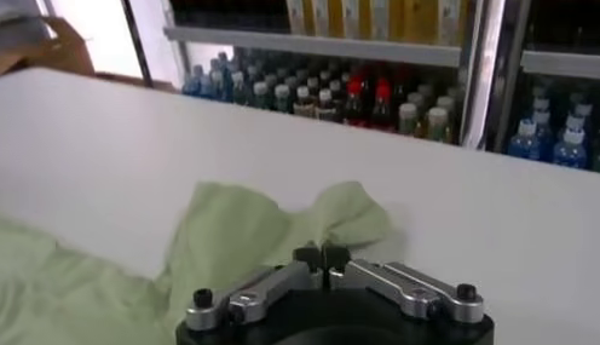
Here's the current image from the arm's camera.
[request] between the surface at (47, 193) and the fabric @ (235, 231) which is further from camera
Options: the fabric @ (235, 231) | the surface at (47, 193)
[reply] the surface at (47, 193)
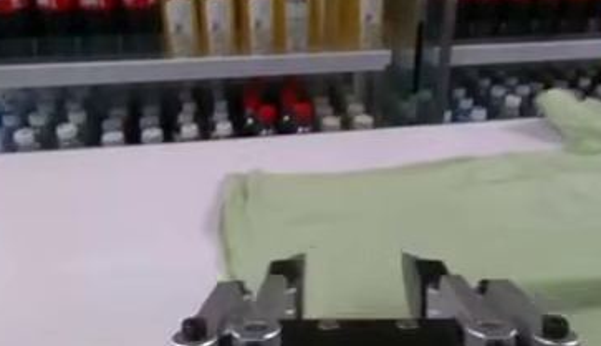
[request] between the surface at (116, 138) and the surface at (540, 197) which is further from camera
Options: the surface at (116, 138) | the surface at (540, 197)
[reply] the surface at (116, 138)
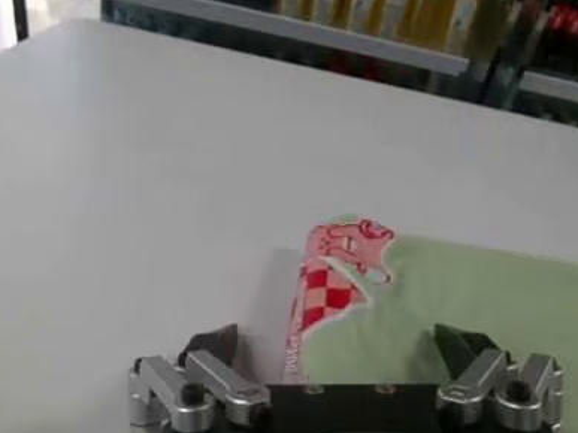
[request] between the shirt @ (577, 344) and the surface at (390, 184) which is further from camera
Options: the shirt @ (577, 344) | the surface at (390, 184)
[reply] the surface at (390, 184)
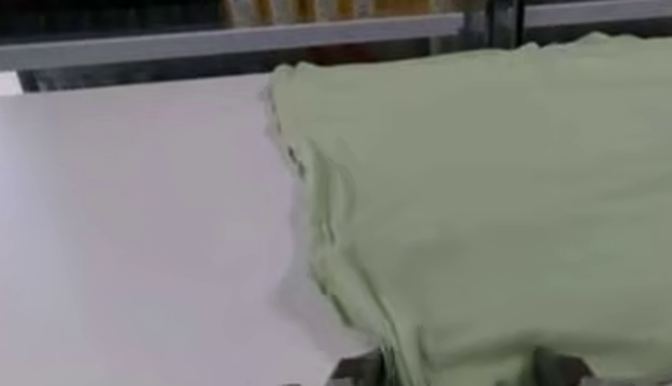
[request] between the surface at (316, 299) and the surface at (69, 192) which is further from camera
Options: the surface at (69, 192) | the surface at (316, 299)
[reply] the surface at (69, 192)
